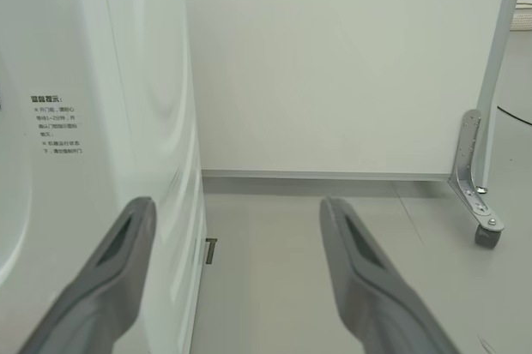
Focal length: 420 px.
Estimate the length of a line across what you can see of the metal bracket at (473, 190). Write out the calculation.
Physical span ≈ 23.1 cm
Opposite edges: (460, 126), (481, 227)
Apparent span = sqrt((481 - 460)^2 + (227 - 126)^2) = 103 px
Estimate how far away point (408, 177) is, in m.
0.999
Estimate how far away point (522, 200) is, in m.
1.012
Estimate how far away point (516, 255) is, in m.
0.840
